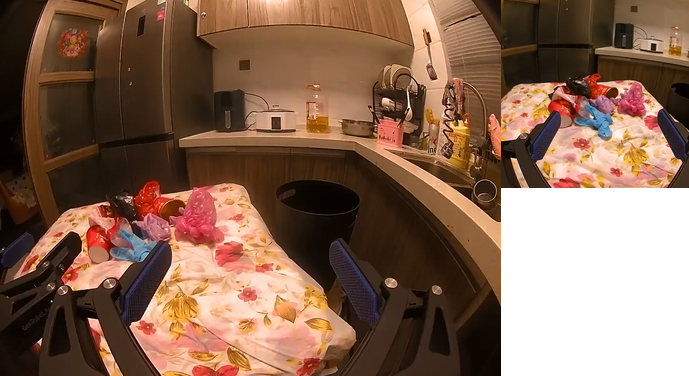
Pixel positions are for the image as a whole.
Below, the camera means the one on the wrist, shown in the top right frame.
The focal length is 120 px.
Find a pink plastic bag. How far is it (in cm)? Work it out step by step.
Pixel: (633, 99)
Endpoints: (617, 111), (643, 95)
Apparent size = sqrt((643 - 617)**2 + (111 - 95)**2) = 31 px
Actual size ~ 10.8 cm
Depth = focal length * actual size / apparent size = 120 * 10.8 / 31 = 41.8 cm
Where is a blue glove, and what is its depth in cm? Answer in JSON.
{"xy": [597, 121], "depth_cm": 32.9}
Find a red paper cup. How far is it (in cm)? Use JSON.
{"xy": [561, 110], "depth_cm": 32.8}
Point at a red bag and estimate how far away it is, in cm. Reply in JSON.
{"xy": [594, 79], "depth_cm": 49.9}
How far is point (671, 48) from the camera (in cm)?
120.3
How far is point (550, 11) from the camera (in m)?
0.998
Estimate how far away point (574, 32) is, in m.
0.990
